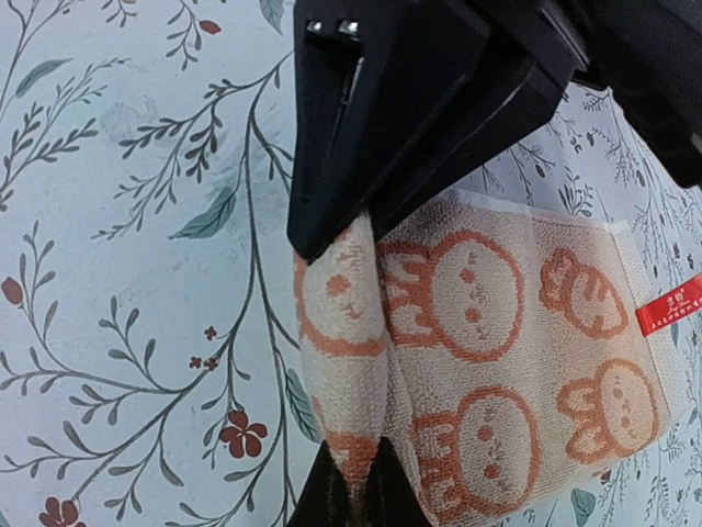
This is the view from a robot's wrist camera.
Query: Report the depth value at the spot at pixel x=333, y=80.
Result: About 10.1cm
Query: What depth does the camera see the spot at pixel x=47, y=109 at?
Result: About 10.3cm
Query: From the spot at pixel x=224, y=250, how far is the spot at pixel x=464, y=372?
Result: About 9.6cm
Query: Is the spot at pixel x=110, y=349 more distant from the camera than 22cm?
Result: No
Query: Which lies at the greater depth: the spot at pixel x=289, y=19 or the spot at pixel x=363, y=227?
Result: The spot at pixel x=289, y=19
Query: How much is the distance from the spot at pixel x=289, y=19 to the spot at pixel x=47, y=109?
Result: About 11.5cm
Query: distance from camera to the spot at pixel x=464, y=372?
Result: About 13.1cm
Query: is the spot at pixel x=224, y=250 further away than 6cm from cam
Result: Yes
